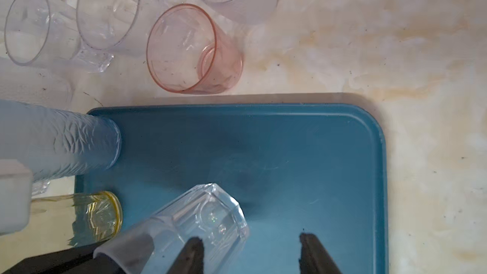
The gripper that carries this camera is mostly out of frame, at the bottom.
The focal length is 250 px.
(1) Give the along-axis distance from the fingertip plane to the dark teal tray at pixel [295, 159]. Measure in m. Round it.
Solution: Still 0.15 meters.
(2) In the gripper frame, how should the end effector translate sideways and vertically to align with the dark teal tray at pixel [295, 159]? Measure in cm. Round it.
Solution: Shift 5 centimeters right and 6 centimeters down.
